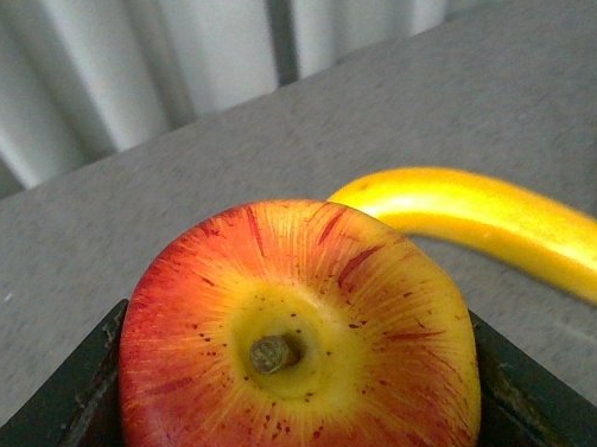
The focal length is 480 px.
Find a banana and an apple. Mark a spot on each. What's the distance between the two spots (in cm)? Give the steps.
Banana: at (495, 224), depth ≈ 25.8 cm
Apple: at (300, 349), depth ≈ 7.7 cm
Offset in the image plane ≈ 13.4 cm
Depth offset = 25.8 - 7.7 = 18.1 cm
Distance = √(offset in the image plane² + depth offset²) = √(13.4² + 18.1²) = 22.5 cm
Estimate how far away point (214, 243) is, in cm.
8.6
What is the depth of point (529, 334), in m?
0.25
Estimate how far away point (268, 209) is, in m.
0.09
